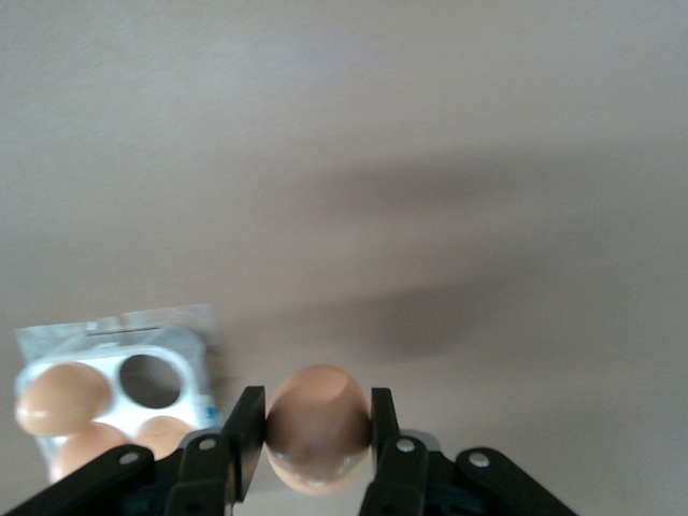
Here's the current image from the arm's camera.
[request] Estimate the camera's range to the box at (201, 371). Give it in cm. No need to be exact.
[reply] 27 centimetres
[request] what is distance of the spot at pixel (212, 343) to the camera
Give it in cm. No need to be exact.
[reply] 27 centimetres
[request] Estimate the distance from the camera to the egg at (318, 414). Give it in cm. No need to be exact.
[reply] 15 centimetres
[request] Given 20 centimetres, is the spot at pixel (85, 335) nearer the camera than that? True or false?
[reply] false
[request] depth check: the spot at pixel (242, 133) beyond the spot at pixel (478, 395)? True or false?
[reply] false
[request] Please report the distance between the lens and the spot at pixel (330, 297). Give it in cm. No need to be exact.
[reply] 27 centimetres
